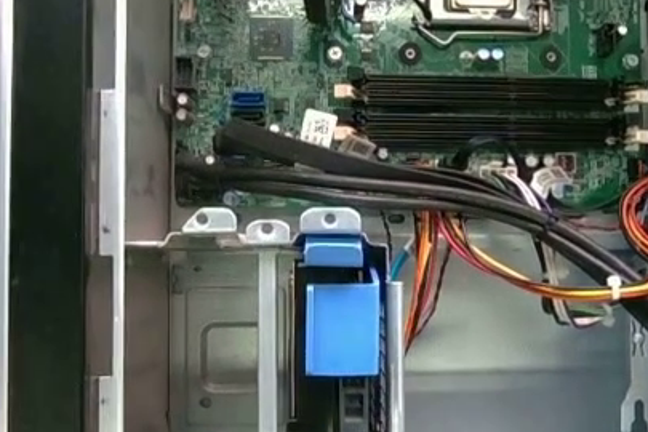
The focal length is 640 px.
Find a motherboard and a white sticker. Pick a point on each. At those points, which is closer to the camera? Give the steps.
Motherboard: at (415, 4), depth ≈ 32.9 cm
White sticker: at (319, 124), depth ≈ 25.5 cm
Depths: 25.5 < 32.9
Closer: white sticker
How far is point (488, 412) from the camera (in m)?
0.341
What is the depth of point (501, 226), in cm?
34.2
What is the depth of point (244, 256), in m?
0.331
